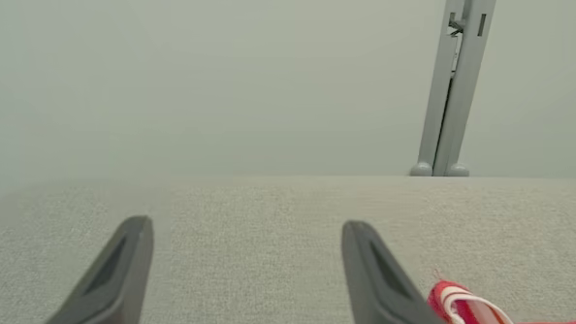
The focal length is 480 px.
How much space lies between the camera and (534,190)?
1.701ft

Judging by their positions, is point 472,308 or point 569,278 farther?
point 569,278

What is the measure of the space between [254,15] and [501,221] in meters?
0.518

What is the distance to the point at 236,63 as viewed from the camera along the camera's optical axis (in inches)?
32.40

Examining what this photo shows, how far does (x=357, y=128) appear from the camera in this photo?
0.888 meters

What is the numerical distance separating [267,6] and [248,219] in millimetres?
472

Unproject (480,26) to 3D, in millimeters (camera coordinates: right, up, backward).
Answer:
(309, 217, -829)

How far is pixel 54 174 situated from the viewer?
2.848 ft

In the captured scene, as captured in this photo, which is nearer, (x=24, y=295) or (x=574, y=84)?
(x=24, y=295)

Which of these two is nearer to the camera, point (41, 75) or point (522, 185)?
point (522, 185)

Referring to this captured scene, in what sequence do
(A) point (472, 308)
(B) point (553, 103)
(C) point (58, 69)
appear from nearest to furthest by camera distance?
(A) point (472, 308)
(C) point (58, 69)
(B) point (553, 103)

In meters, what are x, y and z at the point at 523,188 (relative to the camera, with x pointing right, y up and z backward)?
(0.244, -0.029, -0.522)

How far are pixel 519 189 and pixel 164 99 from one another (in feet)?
1.879

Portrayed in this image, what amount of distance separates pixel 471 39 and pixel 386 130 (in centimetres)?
19.8

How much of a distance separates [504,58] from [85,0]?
698mm

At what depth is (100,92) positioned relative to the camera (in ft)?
2.692

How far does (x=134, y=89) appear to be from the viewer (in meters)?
0.825

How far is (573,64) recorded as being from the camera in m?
0.861

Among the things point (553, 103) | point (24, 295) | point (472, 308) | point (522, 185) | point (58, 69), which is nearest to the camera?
point (472, 308)

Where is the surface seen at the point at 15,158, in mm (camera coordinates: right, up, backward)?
(-520, 9, -855)

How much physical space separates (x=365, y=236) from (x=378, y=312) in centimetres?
2.1

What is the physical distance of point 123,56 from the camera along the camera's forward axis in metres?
0.800

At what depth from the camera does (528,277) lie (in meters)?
0.364
